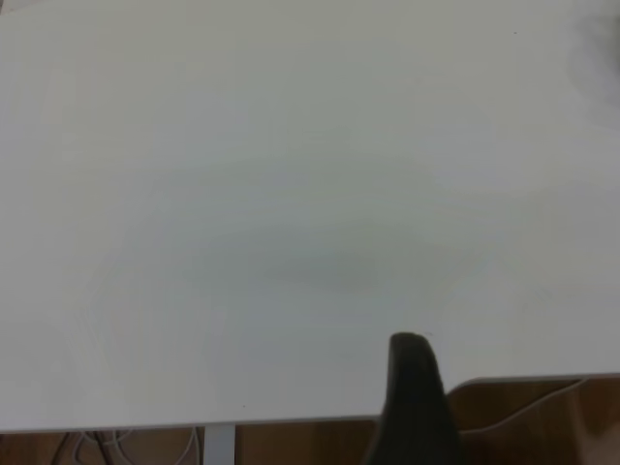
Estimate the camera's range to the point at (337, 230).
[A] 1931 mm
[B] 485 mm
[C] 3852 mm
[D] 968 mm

[B] 485 mm

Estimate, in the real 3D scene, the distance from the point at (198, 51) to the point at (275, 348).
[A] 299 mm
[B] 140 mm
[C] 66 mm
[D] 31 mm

[A] 299 mm

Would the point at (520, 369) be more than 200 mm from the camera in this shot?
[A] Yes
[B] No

[A] Yes

